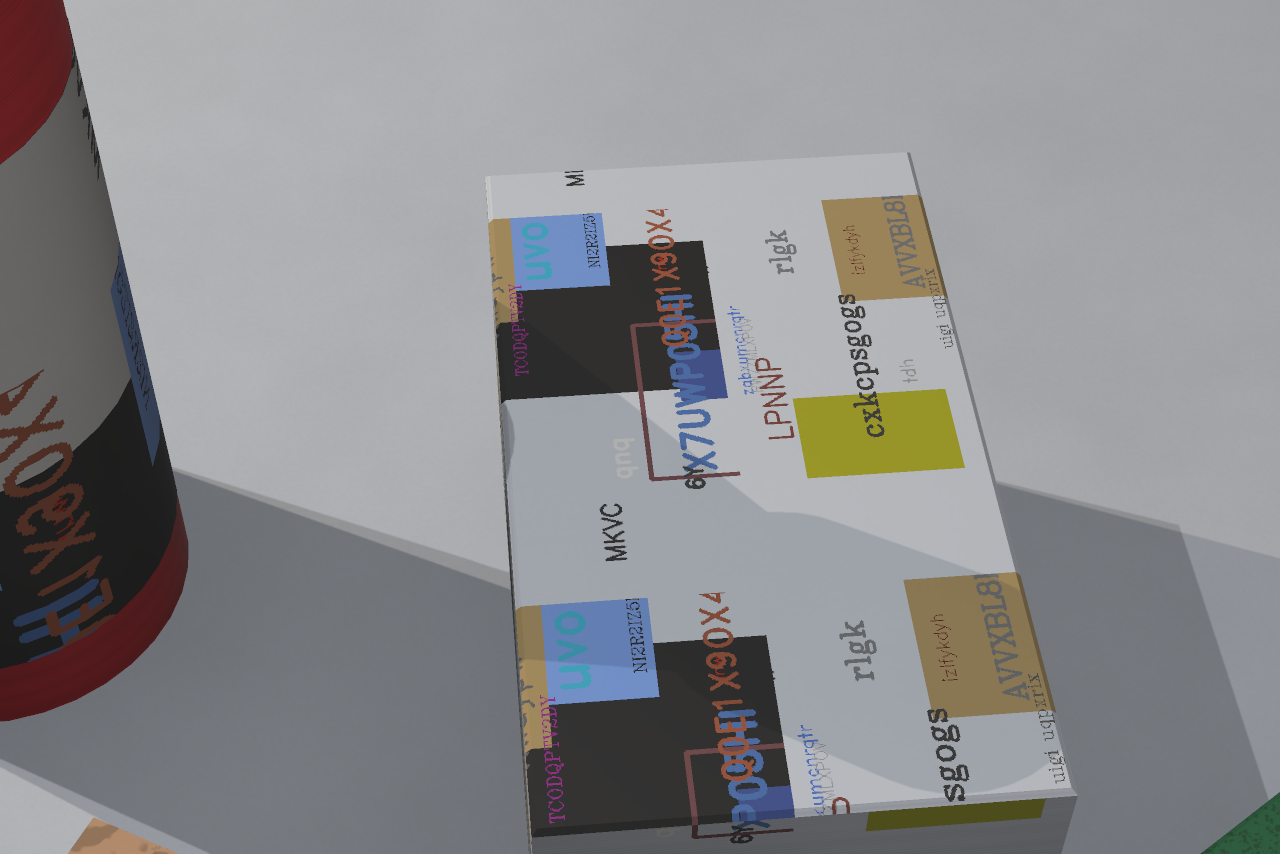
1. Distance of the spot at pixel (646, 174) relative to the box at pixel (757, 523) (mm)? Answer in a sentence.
Measured point to point, the box at pixel (757, 523) and the spot at pixel (646, 174) are 75mm apart.
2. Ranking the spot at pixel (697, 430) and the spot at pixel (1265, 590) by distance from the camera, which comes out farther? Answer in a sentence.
Out of the spot at pixel (697, 430) and the spot at pixel (1265, 590), the one further from the camera is the spot at pixel (1265, 590).
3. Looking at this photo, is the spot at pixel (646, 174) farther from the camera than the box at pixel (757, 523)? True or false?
true
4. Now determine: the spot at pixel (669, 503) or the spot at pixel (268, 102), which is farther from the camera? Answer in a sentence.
Comparing the spot at pixel (268, 102) and the spot at pixel (669, 503), the more distant object is the spot at pixel (268, 102).
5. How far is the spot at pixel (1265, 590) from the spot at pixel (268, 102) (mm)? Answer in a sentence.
The vector from the spot at pixel (1265, 590) to the spot at pixel (268, 102) has a length of 239mm.
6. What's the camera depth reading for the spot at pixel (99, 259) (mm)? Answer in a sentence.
Judging by eye, the spot at pixel (99, 259) is 339mm from the camera.
